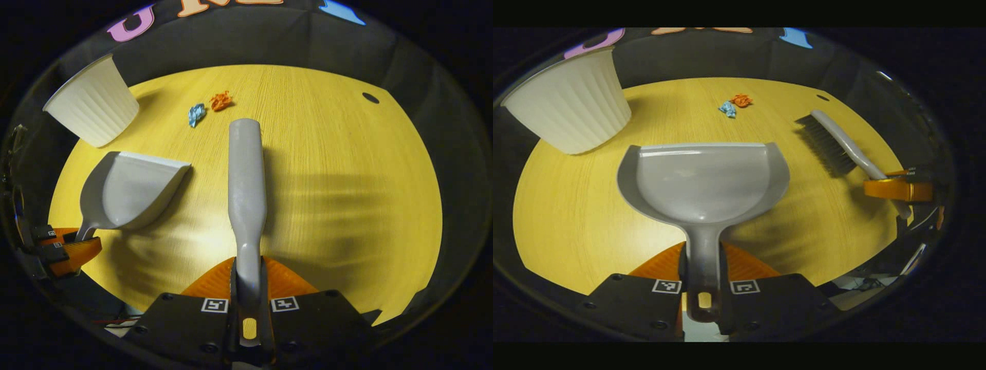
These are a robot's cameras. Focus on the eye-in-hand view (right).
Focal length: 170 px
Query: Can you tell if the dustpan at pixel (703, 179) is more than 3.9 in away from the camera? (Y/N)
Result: Y
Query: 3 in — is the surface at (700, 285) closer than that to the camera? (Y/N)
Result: N
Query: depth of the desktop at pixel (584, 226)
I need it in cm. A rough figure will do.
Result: 15
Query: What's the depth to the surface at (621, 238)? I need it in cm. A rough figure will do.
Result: 16
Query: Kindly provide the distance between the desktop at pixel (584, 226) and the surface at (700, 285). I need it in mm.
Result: 203
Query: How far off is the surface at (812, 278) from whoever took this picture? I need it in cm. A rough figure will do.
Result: 17
